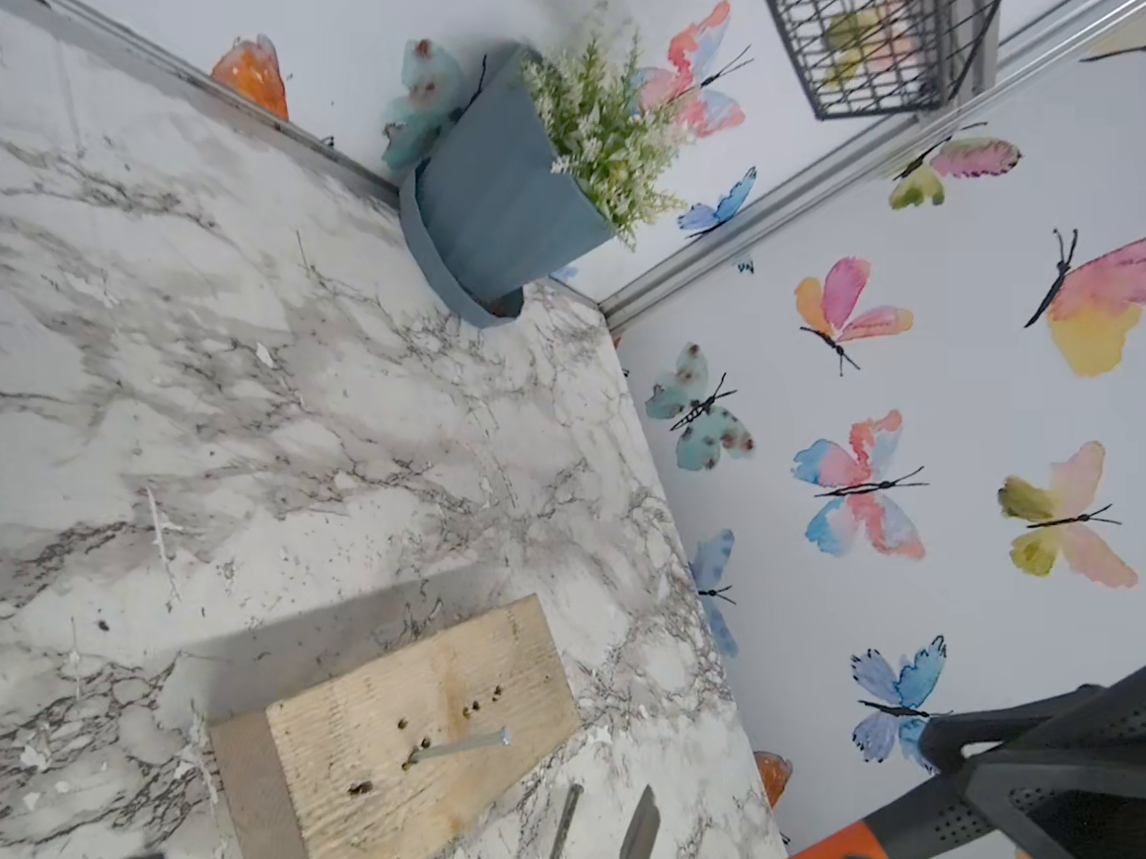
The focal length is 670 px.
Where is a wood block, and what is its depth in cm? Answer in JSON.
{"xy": [340, 820], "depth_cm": 25.0}
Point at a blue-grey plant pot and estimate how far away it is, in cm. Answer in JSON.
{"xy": [498, 219], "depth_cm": 45.6}
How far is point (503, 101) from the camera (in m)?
0.426
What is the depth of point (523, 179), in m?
0.431
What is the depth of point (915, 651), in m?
0.677
